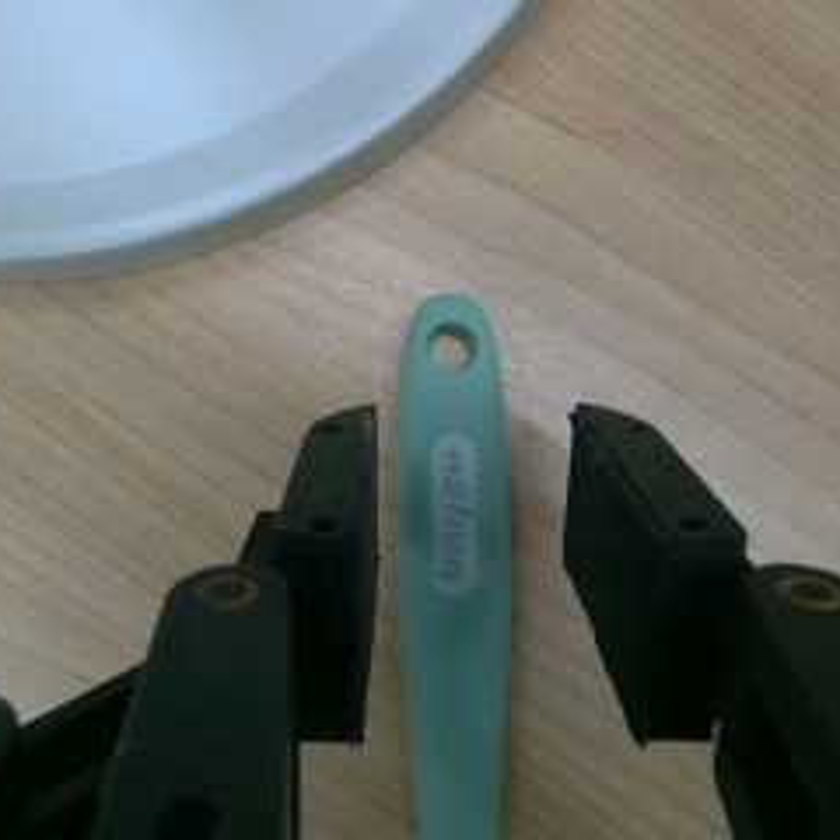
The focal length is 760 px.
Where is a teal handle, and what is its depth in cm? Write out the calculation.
Pixel: (453, 428)
Endpoints: (400, 566), (509, 566)
Apparent size = 509 - 400 = 109 px
Actual size ≈ 1.7 cm
Depth = focal length × actual size / apparent size = 760 × 1.7 / 109 = 11.9 cm
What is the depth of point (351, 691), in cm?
7.8
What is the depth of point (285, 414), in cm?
12.6
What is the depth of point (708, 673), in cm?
7.6
